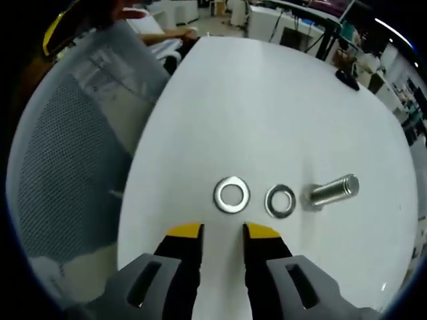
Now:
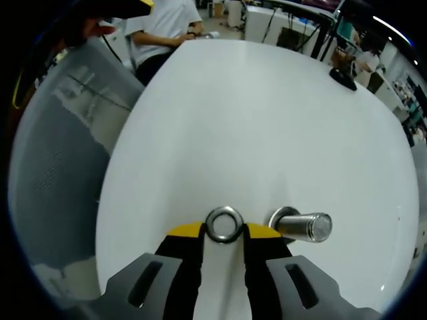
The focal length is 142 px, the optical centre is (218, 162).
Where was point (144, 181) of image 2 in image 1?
[185, 162]
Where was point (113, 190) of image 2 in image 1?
[146, 173]
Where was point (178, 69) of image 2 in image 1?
[203, 62]
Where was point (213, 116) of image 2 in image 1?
[247, 105]
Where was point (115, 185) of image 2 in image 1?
[148, 167]
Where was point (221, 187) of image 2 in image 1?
[264, 165]
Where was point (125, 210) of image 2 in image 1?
[163, 193]
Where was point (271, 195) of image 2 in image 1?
[303, 173]
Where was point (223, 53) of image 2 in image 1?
[242, 50]
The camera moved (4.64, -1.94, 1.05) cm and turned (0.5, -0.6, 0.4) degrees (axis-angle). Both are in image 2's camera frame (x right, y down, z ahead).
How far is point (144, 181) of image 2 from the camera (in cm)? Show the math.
In image 1: (185, 162)
Lens distortion: too large to triangulate
Depth ≈ 13.6 cm
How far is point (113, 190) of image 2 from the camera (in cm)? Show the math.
In image 1: (146, 173)
Lens distortion: too large to triangulate
Depth ≈ 13.1 cm
